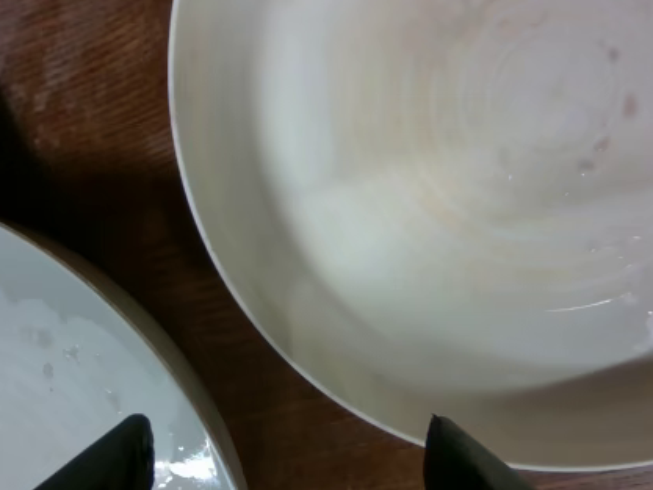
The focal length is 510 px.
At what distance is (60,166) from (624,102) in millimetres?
159

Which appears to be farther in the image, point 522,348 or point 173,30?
point 522,348

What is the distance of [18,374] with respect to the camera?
0.500 feet

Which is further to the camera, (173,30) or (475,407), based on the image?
(475,407)

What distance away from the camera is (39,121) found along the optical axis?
14.8 cm

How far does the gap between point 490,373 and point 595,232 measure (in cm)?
4.8

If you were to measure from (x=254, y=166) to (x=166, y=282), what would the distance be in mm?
47

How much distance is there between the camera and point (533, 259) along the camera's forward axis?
0.469ft

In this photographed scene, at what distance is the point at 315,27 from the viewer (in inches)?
5.13

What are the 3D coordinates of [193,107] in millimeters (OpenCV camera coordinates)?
(-35, -36, 132)

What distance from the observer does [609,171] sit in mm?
139

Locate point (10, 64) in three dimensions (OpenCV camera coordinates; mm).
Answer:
(-95, -54, 146)

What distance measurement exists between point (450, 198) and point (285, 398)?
79 mm

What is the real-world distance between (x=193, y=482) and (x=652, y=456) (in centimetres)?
12.6

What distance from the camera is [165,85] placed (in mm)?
144

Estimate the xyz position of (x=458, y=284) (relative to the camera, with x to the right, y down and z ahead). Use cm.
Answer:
(3.6, 1.1, 14.4)

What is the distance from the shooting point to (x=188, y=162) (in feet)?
0.430

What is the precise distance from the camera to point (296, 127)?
0.136 m

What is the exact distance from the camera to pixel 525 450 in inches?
5.59

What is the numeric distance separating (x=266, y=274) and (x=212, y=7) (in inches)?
2.80
